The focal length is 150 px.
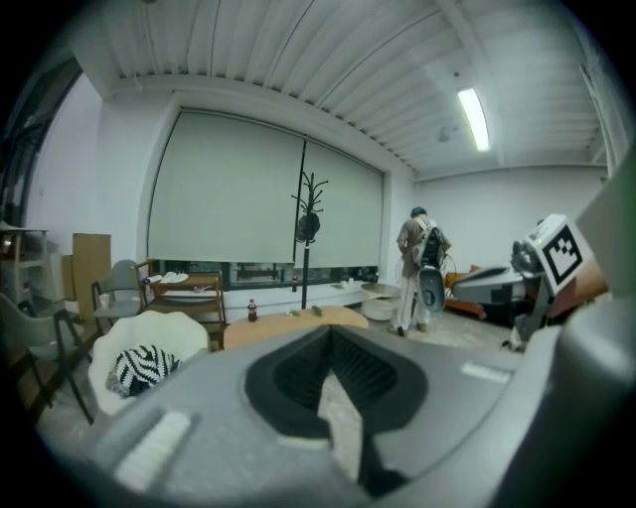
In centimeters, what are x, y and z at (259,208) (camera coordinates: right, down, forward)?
(-73.5, -48.3, 160.0)

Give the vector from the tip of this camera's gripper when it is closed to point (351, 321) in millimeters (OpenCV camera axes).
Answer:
(188, 467, 920)

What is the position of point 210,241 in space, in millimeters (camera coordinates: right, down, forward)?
(-1192, -99, 1347)

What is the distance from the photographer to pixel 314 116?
5.097 ft

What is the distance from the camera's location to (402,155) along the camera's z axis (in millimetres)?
2370

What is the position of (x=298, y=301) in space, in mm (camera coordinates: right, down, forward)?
(-307, 598, 1722)

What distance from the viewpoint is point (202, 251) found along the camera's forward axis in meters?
1.31

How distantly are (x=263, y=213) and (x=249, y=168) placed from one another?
56.0cm

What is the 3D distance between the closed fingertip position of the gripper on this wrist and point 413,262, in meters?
1.60

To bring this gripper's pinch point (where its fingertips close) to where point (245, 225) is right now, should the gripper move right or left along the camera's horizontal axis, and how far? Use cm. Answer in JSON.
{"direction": "left", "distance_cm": 87.3}

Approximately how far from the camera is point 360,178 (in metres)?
2.35

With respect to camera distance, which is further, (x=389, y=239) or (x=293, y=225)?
(x=389, y=239)

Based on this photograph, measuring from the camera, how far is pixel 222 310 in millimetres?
1181

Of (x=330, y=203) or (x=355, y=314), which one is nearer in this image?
(x=355, y=314)

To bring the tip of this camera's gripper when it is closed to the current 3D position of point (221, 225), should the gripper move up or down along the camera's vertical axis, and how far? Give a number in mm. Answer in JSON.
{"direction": "up", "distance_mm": 322}

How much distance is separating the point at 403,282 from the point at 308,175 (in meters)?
1.76

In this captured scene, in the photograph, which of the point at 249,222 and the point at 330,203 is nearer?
the point at 249,222

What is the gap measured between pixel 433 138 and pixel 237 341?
10.620 feet

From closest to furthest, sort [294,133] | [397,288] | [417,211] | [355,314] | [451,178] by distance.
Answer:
[355,314]
[417,211]
[294,133]
[397,288]
[451,178]

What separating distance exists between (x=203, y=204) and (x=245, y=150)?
0.79m

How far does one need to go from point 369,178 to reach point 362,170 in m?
0.20

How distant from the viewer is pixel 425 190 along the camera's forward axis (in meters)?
2.81

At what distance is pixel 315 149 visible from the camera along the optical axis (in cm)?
189.0

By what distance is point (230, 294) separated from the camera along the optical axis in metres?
1.47

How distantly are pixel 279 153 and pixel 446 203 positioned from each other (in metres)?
3.13

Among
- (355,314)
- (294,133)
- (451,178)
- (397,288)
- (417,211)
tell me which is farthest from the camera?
(451,178)

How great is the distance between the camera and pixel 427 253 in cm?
125.1
